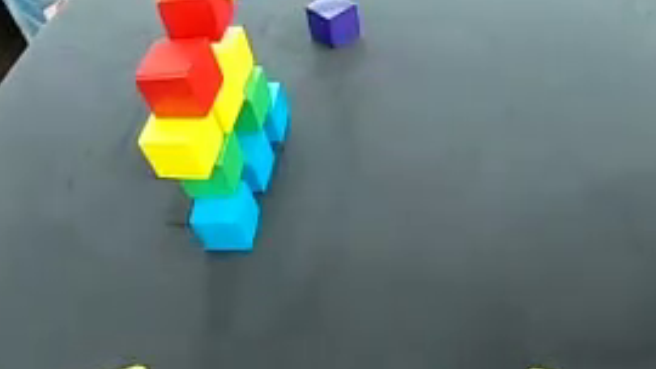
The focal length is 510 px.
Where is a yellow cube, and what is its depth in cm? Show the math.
Pixel: (183, 149)
Opposite edges: (144, 150), (222, 144)
Apparent size = √((222 - 144)² + (150 - 144)²) = 78 px
Physical size ≈ 4.0 cm
Depth = focal length × physical size / apparent size = 510 × 4.0 / 78 = 26.2 cm
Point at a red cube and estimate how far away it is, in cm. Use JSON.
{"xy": [178, 71], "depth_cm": 22.7}
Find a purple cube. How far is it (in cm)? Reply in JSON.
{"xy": [329, 15], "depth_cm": 38.6}
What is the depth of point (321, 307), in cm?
27.5
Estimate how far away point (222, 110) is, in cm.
26.7
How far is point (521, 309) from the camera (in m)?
0.257
